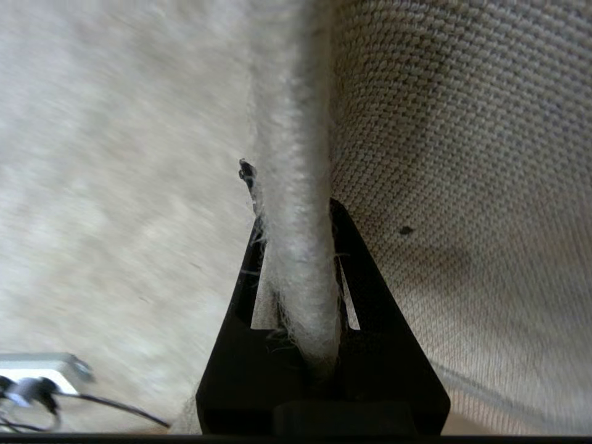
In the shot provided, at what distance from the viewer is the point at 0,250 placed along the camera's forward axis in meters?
0.450

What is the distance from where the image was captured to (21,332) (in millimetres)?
548

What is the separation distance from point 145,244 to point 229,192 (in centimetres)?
12.0

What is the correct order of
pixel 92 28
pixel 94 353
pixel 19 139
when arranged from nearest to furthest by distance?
pixel 92 28 → pixel 19 139 → pixel 94 353

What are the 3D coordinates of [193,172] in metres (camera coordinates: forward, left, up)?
(0.337, 0.090, 0.042)

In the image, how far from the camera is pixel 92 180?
0.362 metres

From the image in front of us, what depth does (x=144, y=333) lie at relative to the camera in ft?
1.596

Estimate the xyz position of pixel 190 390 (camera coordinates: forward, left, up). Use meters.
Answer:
(0.539, 0.150, -0.236)

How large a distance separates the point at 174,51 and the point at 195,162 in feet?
0.290

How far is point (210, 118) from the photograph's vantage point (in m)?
0.307

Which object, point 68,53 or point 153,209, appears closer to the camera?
point 68,53

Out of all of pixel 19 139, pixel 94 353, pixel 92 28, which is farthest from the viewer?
pixel 94 353

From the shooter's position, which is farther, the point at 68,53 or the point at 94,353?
the point at 94,353

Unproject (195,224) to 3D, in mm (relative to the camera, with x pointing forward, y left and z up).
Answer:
(369, 97, -3)

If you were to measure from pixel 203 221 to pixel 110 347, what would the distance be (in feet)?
0.939

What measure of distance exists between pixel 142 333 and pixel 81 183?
0.712 feet

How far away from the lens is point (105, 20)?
0.276 metres

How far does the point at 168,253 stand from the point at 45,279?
195mm

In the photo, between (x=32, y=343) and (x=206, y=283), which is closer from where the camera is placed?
(x=206, y=283)

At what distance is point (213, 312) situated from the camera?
1.426ft

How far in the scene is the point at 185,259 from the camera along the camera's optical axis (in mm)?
397

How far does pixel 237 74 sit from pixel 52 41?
150 millimetres

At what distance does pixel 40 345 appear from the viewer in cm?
55.8
